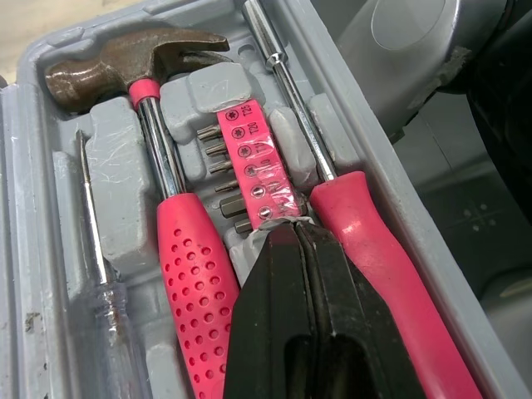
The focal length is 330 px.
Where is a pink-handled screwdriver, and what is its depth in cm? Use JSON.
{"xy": [342, 203], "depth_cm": 10.3}
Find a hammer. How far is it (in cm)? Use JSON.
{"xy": [135, 61], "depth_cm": 12.7}
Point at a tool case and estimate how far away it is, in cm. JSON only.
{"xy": [46, 341], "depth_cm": 9.2}
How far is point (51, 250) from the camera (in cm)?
10.2
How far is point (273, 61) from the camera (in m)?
0.131
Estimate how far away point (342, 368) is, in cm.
5.7
